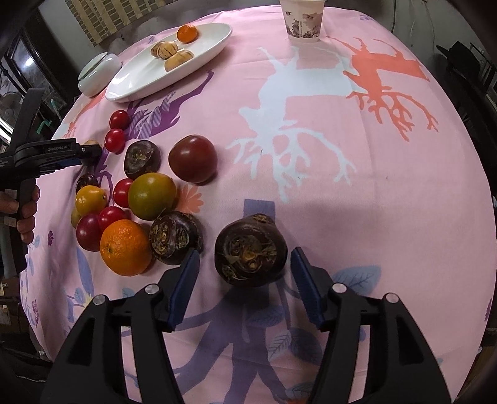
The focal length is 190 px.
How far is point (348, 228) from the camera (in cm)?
11.9
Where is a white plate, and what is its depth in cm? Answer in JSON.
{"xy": [143, 75], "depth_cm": 26.9}
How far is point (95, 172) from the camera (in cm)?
20.4
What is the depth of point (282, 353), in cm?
10.1
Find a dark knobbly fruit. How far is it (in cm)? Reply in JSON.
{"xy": [175, 232], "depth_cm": 12.5}
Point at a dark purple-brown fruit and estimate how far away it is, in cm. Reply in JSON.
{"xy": [251, 251], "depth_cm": 10.0}
